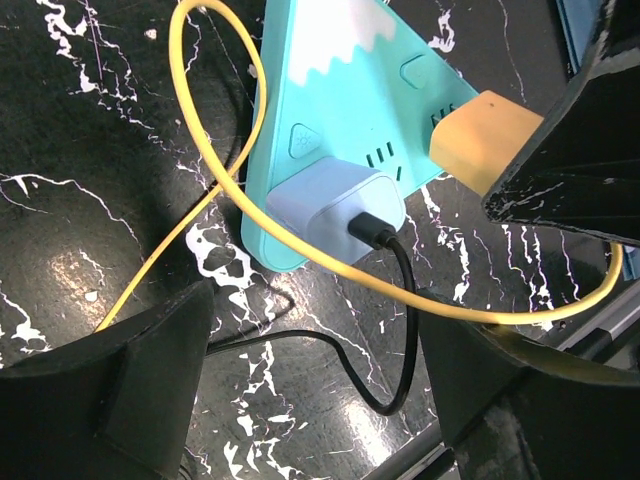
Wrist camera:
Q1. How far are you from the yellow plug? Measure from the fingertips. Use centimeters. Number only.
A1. 9.8

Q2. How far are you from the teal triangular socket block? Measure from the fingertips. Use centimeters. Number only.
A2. 9.5

